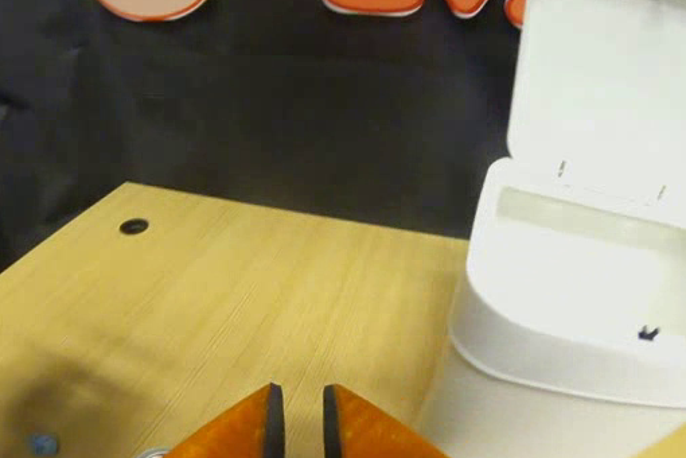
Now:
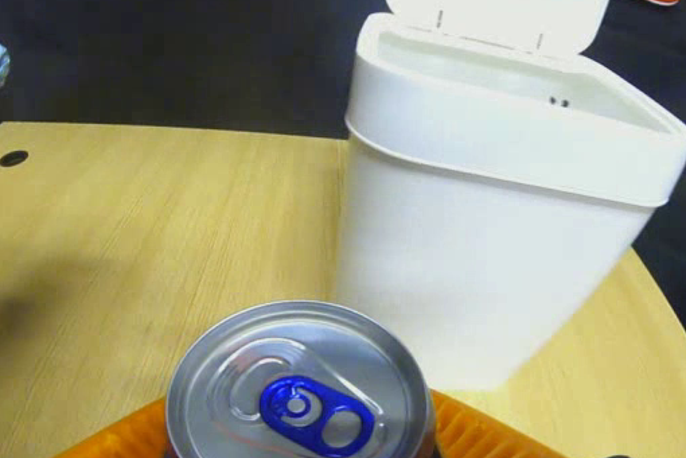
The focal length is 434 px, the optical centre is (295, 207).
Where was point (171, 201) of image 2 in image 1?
[282, 296]
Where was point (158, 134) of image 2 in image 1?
[276, 215]
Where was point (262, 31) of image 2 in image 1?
[384, 130]
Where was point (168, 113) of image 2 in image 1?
[288, 195]
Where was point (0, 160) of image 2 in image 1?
[121, 226]
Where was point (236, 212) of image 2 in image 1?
[341, 315]
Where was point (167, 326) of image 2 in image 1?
hidden
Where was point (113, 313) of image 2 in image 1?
[215, 404]
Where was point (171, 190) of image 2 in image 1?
[284, 284]
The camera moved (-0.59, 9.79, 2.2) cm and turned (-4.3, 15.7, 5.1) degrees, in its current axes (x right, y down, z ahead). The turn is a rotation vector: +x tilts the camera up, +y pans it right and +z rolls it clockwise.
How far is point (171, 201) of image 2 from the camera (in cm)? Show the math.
Match in image 1: (282, 296)
Lens distortion: too large to triangulate
Estimated depth ≈ 47.5 cm
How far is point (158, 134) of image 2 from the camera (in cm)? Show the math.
Match in image 1: (276, 215)
Lens distortion: too large to triangulate
Estimated depth ≈ 60.8 cm
